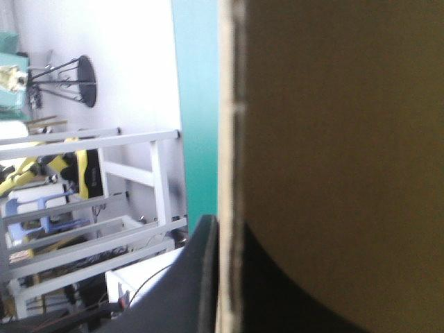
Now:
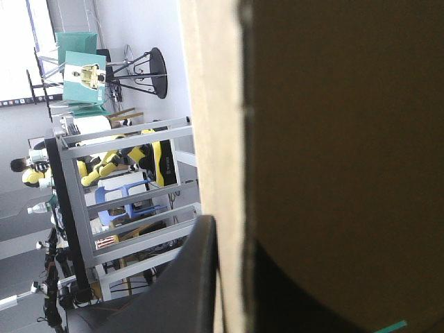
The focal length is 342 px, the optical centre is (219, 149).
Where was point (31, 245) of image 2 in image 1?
out of view
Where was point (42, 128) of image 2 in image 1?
out of view
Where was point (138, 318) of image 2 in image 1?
on the gripper
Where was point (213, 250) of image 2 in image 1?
on the gripper
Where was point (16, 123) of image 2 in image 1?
out of view
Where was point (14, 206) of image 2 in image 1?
out of view
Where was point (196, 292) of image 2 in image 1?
on the gripper
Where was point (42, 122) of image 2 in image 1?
out of view
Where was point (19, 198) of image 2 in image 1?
out of view
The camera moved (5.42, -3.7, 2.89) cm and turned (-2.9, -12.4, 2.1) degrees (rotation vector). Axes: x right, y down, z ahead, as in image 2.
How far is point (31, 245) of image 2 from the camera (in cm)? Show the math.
In image 1: out of view, so can't triangulate
Depth by eye ≈ 451.6 cm
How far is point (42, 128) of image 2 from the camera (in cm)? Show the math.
In image 1: out of view, so can't triangulate
Depth by eye ≈ 451.7 cm
